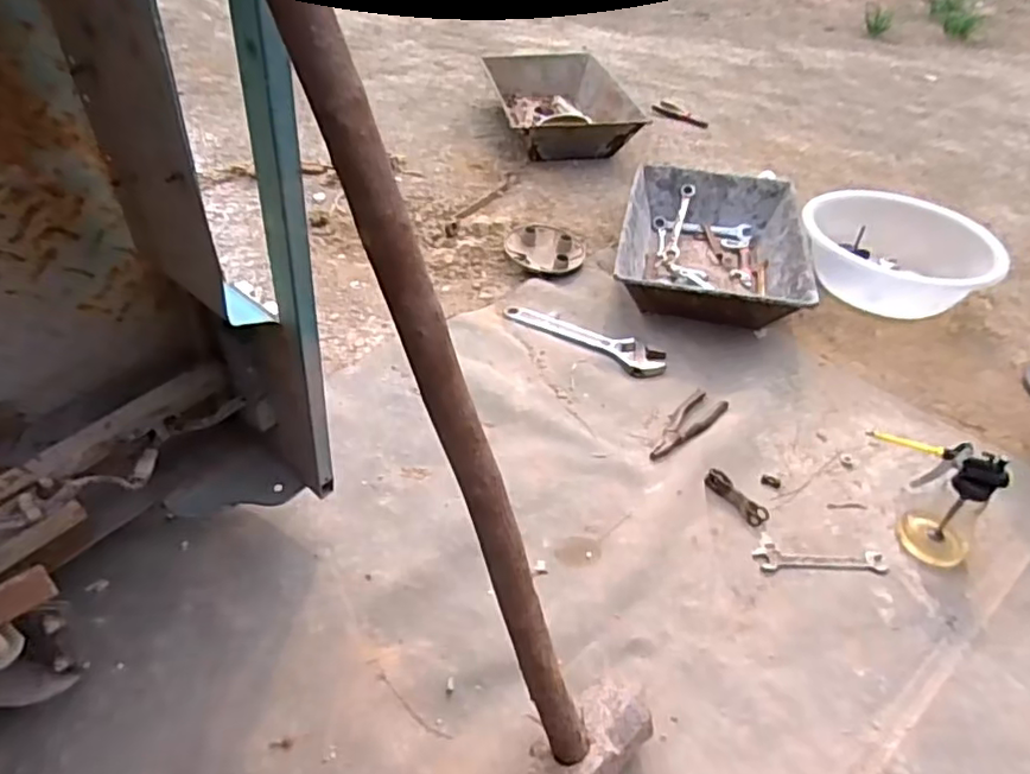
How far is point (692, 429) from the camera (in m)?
0.996
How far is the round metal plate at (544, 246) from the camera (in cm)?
135.1
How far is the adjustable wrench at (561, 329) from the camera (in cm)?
115.8
